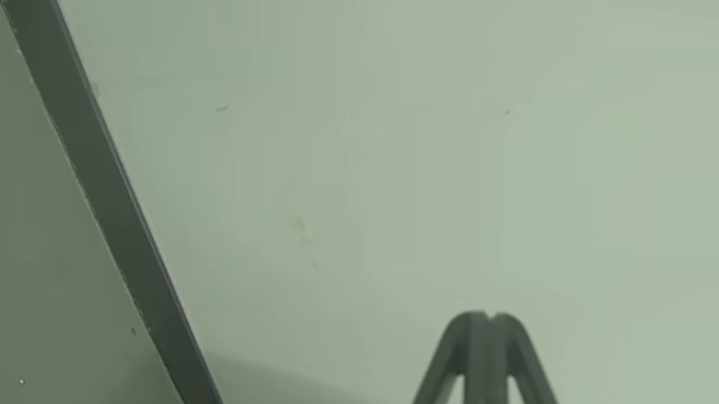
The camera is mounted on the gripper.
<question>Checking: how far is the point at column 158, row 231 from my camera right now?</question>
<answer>About 71.7 centimetres.</answer>
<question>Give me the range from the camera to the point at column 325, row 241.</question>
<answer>Maybe 67.2 centimetres.</answer>
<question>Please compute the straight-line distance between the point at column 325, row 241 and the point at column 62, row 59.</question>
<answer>The distance is about 27.2 centimetres.</answer>
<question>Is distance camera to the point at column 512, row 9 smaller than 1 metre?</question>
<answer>yes</answer>
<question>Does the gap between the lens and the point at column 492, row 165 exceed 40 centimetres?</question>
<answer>yes</answer>
